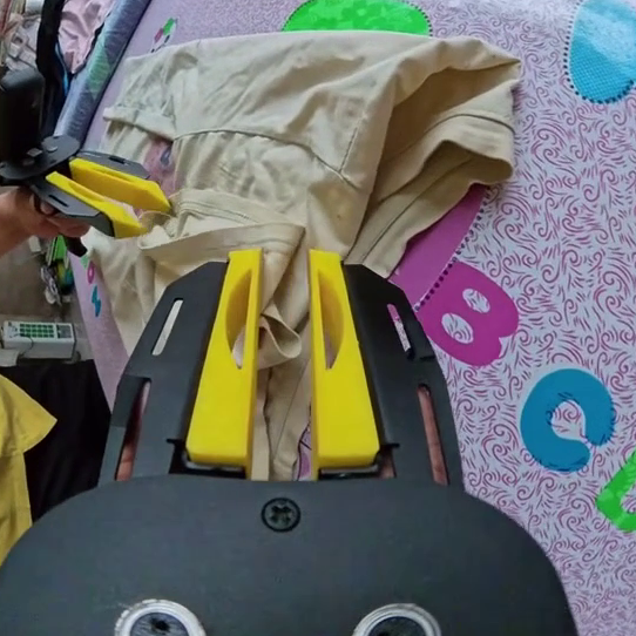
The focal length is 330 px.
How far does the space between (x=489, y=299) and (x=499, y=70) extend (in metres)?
0.119

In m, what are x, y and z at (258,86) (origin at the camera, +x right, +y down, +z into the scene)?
(-0.045, -0.186, 0.222)

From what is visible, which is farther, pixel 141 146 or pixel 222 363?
pixel 141 146

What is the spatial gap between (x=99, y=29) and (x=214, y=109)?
0.745 metres

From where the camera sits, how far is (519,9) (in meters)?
0.119

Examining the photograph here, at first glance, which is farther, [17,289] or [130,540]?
[17,289]

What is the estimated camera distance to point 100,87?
1.791 feet

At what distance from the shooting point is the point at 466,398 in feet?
0.534

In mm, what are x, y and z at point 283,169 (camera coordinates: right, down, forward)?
(-23, -103, 216)

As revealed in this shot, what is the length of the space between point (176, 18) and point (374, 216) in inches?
21.20

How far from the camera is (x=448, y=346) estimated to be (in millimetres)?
167

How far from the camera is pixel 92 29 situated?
555 mm

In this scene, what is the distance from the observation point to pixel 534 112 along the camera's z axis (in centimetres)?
12.9

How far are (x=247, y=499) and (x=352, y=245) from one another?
15.9 centimetres

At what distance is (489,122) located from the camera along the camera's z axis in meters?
0.128

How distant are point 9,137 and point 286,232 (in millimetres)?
250

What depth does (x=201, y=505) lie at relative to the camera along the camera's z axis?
49 mm

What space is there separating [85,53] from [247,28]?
0.753m

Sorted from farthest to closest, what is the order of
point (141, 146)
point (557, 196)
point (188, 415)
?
point (141, 146) → point (557, 196) → point (188, 415)

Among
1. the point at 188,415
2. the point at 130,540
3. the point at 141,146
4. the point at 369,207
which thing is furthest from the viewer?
the point at 141,146

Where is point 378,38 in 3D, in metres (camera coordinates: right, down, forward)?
(0.044, -0.170, 0.157)

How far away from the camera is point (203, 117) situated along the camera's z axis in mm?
264

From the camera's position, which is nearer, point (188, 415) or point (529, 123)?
point (188, 415)
